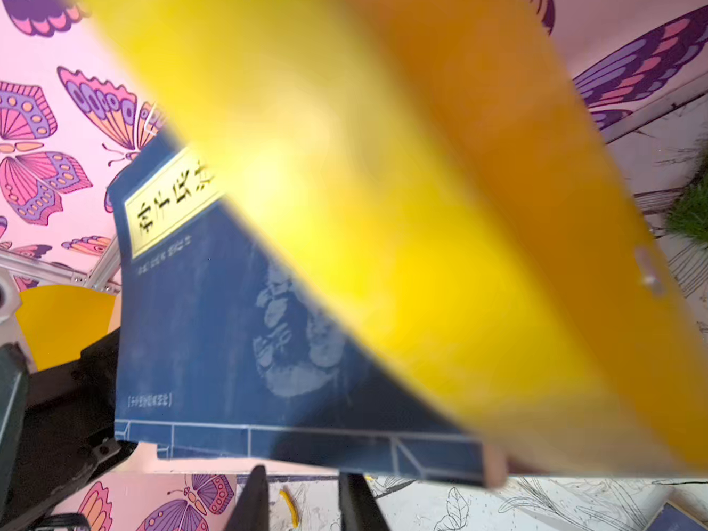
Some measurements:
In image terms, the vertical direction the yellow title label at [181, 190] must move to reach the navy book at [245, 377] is down.
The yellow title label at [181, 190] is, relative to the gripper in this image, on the left.
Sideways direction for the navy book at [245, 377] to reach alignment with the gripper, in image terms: right.
